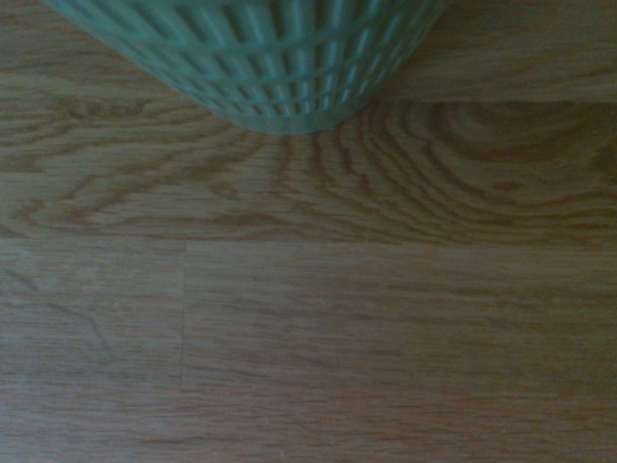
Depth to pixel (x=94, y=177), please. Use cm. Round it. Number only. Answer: 21
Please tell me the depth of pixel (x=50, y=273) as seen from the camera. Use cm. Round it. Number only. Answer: 21
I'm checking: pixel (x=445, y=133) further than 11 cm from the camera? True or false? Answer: true
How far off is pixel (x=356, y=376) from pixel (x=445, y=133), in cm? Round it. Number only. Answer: 9
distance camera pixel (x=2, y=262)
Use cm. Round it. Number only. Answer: 21
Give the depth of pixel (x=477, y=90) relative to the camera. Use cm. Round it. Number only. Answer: 21
